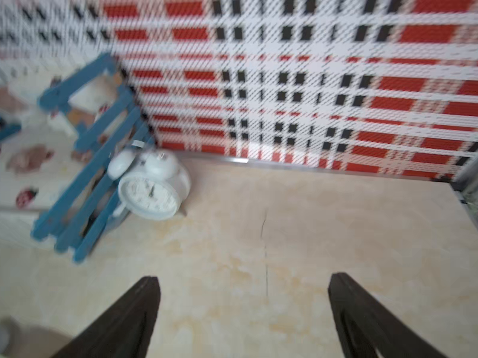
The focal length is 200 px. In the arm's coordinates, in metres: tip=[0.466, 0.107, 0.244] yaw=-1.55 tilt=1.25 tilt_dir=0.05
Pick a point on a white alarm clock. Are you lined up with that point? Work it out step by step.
White alarm clock: at (149, 192)
Going straight down, the gripper lands at: (253, 354)
Error right in the picture: about -0.172 m
Error up in the picture: about 0.194 m
Picture right, in the arm's axes = (cos(yaw), sin(yaw)) = (cos(-1.55), sin(-1.55)) = (0.021, -1.000)
Picture up, in the arm's axes = (-sin(yaw), cos(yaw)) = (1.000, 0.021)
Move = error right * picture right + error up * picture up = -0.172 * (0.021, -1.000) + 0.194 * (1.000, 0.021) = (0.190, 0.176) m
Target = tip + move = (0.466, 0.107) + (0.190, 0.176) = (0.656, 0.283) m
Length of the move = sqrt(0.190^2 + 0.176^2) = 0.259 m
Lined up (within 0.02 m)? 0.259 >= 0.02, so no
